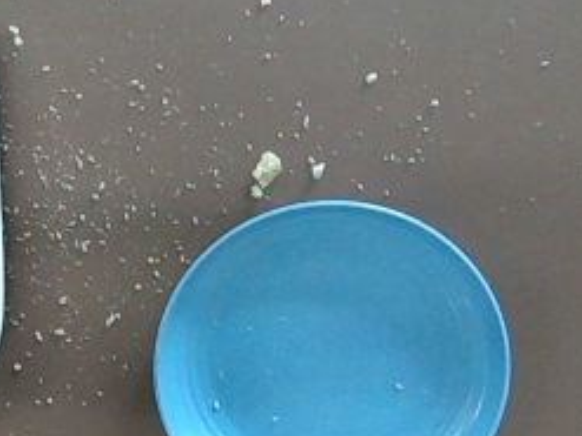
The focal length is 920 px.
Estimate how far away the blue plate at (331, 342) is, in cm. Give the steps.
Real size ≈ 19.6 cm
Edge pixels: (156, 366), (510, 366)
Size in pixels = 510 − 156 = 354 px
Depth = focal length × real size / size in pixels = 920 × 19.6 / 354 = 50.9 cm
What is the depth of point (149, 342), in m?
0.537
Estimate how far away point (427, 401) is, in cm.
52.7
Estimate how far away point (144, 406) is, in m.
0.547
